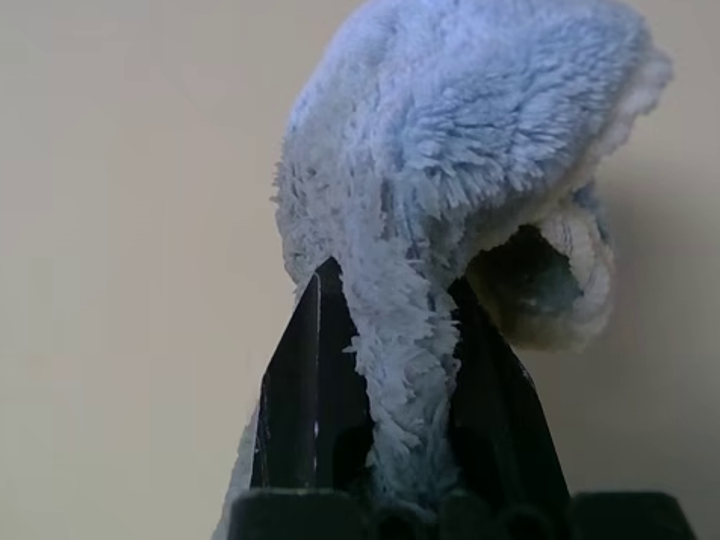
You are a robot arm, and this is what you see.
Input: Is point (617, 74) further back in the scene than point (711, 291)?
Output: no
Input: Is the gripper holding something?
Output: Yes, it's holding something soft.
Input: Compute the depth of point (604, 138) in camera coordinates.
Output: 10.2 cm
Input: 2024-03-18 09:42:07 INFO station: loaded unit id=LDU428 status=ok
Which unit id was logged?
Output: LDU428
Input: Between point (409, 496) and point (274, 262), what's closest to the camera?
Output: point (409, 496)
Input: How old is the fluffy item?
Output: Can't tell from the photo.
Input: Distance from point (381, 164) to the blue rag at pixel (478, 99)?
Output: 2.0 cm
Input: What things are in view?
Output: A fluffy blue cloth, black gripper jaws, and a plain beige background.
